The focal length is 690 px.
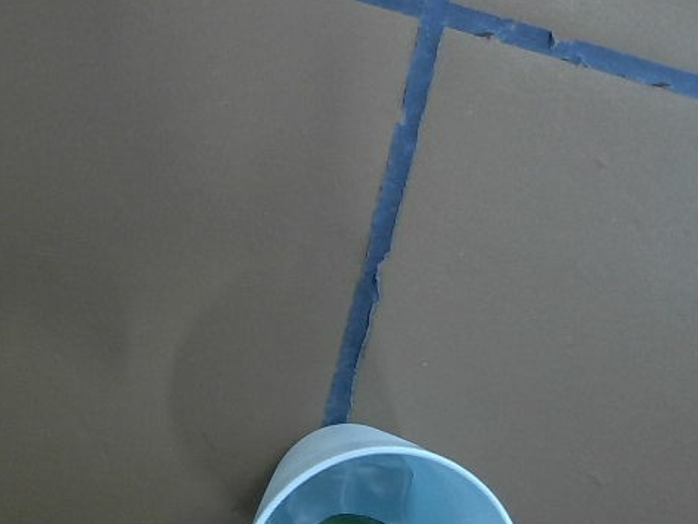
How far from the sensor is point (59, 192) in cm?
25.1

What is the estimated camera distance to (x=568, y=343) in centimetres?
27.2

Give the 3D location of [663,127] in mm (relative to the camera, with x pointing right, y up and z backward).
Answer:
(128, 55, -280)

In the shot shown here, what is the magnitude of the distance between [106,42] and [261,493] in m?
0.177

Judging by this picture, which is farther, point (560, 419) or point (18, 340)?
point (560, 419)

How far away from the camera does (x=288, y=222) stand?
26.0cm

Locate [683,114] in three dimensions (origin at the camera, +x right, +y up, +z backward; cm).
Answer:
(13.7, 6.0, -28.1)

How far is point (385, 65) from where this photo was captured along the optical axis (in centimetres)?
26.7

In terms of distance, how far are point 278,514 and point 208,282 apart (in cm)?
8.8

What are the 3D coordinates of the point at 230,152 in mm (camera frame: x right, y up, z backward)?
(-44, 41, -258)

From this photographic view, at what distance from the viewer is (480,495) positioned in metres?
0.201

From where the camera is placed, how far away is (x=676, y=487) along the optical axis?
10.84 inches

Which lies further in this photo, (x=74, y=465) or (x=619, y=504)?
(x=619, y=504)

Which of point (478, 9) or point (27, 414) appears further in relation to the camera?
point (478, 9)

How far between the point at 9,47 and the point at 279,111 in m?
0.100

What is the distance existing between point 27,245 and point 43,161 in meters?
0.031

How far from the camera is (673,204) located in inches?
10.99

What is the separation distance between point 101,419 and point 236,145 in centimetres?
11.3

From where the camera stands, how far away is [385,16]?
0.267 metres

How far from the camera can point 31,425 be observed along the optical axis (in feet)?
0.809

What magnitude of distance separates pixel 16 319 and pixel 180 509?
0.299ft
